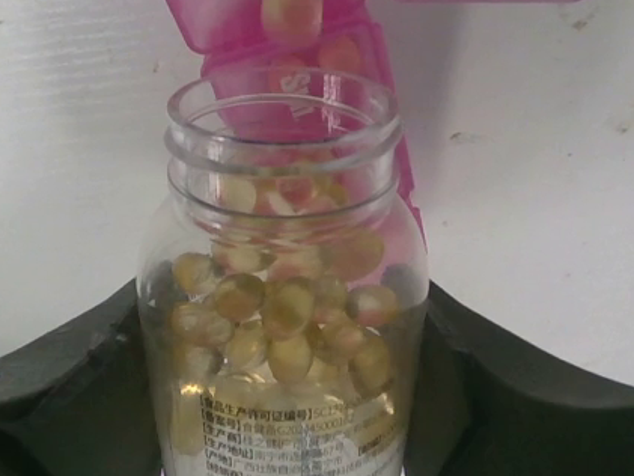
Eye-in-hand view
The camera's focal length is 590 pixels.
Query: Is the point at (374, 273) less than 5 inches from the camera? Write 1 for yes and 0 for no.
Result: 1
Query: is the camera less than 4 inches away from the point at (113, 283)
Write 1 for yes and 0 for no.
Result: 0
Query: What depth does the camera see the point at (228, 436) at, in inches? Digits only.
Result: 3.8
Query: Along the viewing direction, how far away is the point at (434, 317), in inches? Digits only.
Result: 4.1
